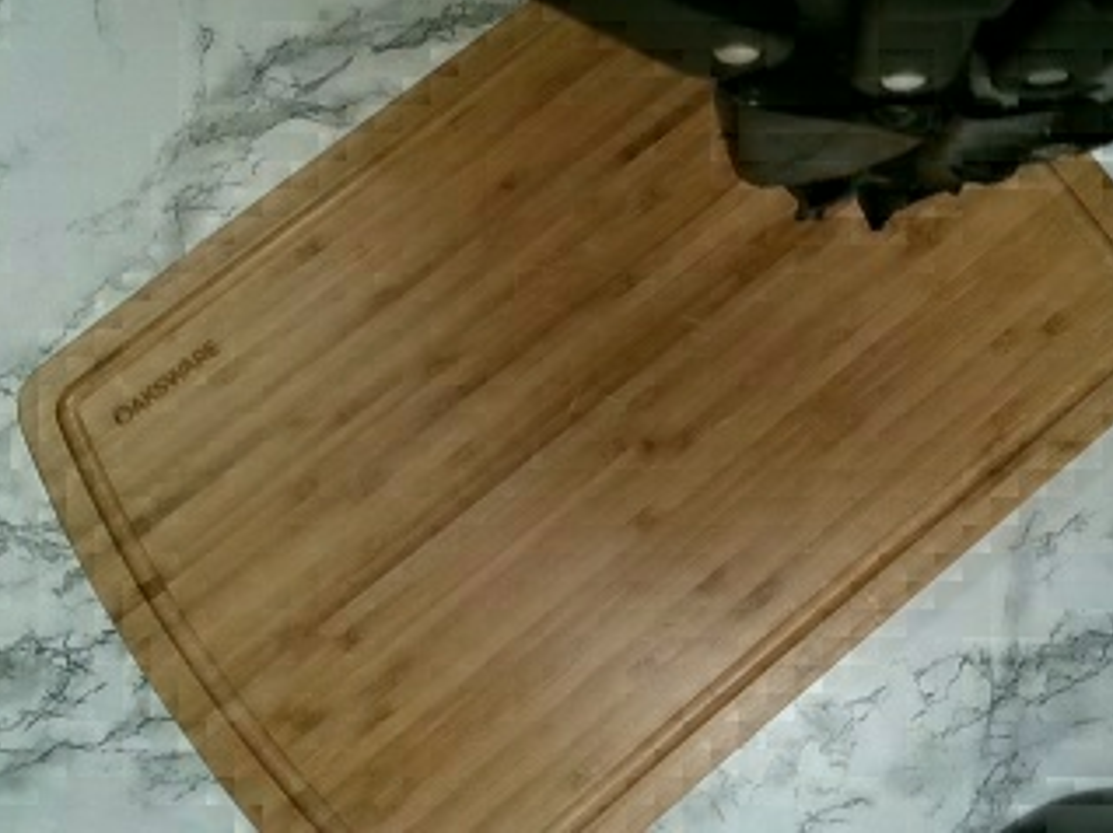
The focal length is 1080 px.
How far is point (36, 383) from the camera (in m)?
0.453
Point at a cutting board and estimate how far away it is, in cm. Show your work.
Pixel: (600, 467)
Edges: (386, 110), (815, 681)
Size in pixels = sqrt((815 - 386)^2 + (681 - 110)^2) = 714 px
Physical size: about 29.7 cm
Distance = focal length * physical size / size in pixels = 1080 * 29.7 / 714 = 44.9 cm
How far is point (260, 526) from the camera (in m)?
0.432
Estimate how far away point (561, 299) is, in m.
0.444
